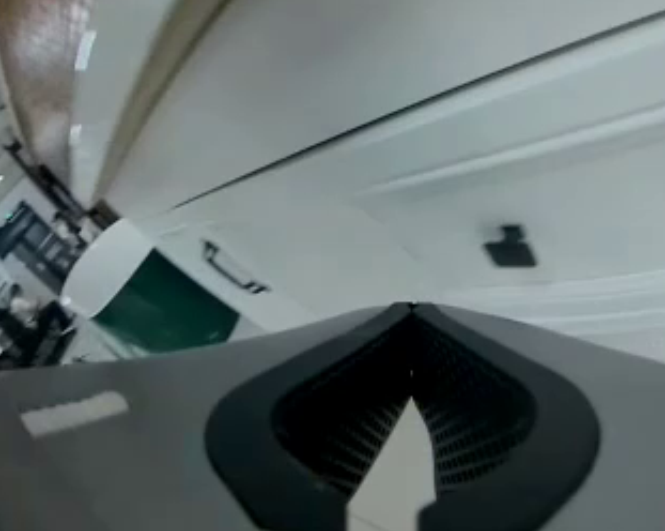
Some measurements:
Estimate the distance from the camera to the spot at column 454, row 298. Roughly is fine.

33 cm

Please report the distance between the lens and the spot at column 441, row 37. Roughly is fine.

11 cm

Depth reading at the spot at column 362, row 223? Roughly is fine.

28 cm

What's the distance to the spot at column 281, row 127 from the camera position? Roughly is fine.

22 cm

